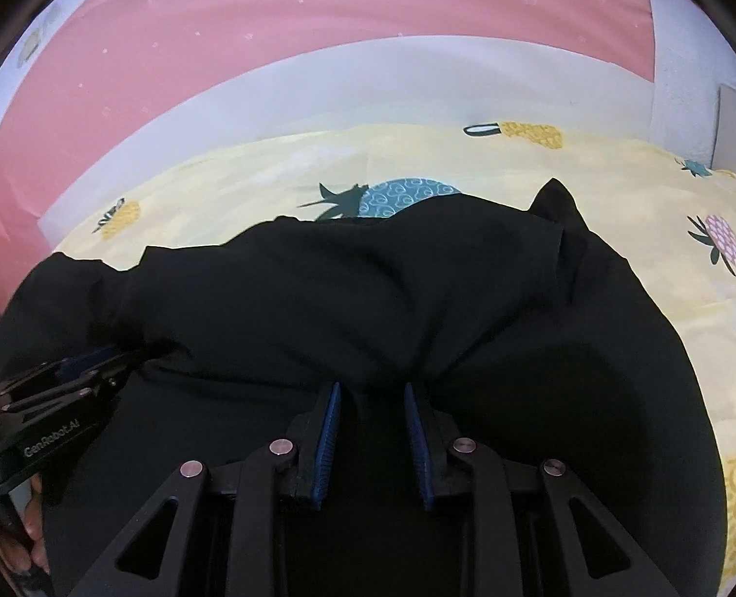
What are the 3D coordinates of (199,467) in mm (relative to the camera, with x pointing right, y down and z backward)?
(-46, 46, -63)

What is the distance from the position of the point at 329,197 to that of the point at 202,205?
18.5 cm

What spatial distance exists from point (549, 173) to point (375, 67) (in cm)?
31.0

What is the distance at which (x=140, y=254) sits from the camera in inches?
11.65

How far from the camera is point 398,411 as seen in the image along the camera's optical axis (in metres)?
0.113

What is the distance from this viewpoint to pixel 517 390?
3.90 inches

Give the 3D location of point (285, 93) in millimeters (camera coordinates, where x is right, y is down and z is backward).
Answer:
(-138, -345, -403)

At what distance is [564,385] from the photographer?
9.2 cm

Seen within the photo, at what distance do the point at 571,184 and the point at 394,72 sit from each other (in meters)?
0.317

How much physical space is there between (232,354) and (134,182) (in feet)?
2.126

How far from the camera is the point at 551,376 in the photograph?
0.096 meters

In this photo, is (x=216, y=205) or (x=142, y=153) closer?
(x=216, y=205)

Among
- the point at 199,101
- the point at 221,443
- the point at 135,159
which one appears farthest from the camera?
the point at 135,159

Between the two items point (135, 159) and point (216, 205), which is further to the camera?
point (135, 159)

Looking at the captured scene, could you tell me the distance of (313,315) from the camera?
0.127 m

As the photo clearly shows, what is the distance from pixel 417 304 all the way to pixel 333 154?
32.5 cm

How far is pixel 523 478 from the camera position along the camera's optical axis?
0.063m

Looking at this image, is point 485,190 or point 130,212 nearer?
point 485,190

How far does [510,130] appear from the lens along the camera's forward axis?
378mm

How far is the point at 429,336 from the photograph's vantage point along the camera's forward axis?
116mm

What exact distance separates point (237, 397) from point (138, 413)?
0.219 ft

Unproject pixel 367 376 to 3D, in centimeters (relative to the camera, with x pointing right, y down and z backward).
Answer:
(0.0, 3.1, -11.8)

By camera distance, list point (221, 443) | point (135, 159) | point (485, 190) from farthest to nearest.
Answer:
point (135, 159) → point (485, 190) → point (221, 443)
